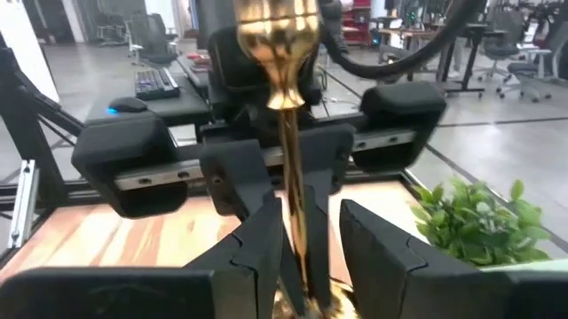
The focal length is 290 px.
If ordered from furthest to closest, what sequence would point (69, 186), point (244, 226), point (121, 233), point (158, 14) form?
1. point (158, 14)
2. point (69, 186)
3. point (121, 233)
4. point (244, 226)

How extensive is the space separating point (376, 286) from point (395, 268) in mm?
13

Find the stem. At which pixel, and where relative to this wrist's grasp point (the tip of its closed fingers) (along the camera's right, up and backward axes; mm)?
(292, 204), offset (-7, 0, -11)

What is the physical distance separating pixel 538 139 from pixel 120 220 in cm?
357.9

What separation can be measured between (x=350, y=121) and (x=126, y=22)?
5.527 meters

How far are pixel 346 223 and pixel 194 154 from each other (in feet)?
0.296

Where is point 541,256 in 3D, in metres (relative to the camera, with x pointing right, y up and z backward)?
(0.267, -0.100, -0.298)

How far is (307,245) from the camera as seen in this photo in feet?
0.401

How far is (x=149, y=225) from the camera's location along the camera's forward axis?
1.691 ft

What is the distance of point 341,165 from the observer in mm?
146

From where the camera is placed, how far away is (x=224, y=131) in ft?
0.498

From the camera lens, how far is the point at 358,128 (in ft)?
0.534

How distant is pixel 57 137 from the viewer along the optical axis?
547 millimetres

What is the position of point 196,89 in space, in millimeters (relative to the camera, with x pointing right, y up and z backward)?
(-311, 250, -1017)

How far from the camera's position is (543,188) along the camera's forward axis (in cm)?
204.9

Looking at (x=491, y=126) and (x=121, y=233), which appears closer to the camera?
(x=121, y=233)

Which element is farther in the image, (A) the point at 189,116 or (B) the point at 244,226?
(A) the point at 189,116

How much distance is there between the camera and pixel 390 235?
74 mm
